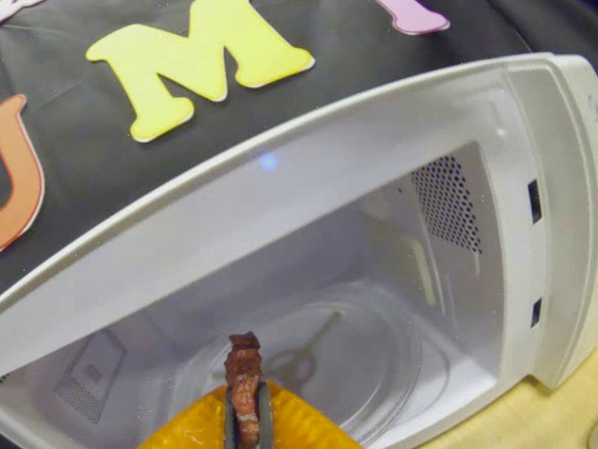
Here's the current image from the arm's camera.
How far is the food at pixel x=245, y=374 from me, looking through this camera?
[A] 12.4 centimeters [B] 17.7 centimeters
A
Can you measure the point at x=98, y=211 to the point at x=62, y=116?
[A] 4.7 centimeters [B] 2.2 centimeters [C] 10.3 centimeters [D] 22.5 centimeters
D
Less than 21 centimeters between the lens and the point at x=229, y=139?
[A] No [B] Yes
A
